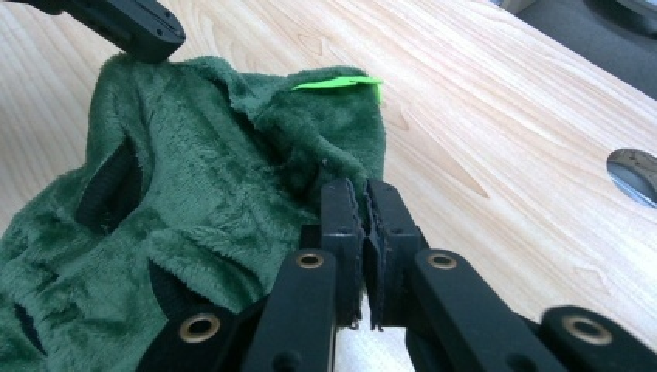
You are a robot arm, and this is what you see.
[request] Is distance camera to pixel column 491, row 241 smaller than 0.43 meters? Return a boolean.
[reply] True
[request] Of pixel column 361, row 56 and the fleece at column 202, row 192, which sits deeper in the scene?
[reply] Pixel column 361, row 56
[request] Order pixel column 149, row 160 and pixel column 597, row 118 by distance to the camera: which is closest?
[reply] Pixel column 149, row 160
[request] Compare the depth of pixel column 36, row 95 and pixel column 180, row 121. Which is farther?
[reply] Pixel column 36, row 95
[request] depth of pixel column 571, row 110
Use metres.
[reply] 0.266 meters
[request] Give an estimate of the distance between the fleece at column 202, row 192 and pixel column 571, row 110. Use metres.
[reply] 0.285 meters
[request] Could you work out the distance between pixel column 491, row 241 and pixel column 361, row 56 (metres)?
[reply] 0.177 meters
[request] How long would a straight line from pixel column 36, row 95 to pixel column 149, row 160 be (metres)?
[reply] 0.173 meters
